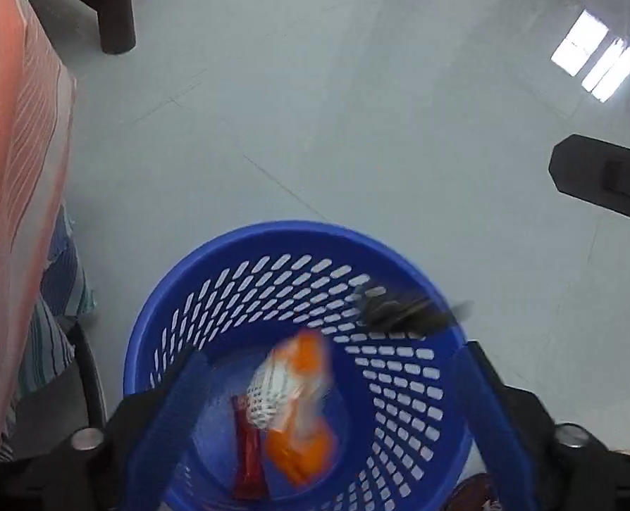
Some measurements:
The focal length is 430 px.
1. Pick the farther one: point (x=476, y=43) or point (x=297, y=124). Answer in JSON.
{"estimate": "point (x=476, y=43)"}
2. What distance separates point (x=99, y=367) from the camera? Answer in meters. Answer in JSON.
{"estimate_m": 0.470}
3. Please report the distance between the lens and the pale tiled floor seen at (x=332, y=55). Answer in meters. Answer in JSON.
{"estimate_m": 0.865}
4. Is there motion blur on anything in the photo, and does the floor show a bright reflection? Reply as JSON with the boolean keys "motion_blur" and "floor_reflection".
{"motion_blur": true, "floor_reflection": true}
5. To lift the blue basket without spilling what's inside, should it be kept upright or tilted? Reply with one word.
Upright
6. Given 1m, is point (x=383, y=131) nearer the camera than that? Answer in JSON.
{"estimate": true}
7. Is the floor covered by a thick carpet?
No, it's bare and shiny.
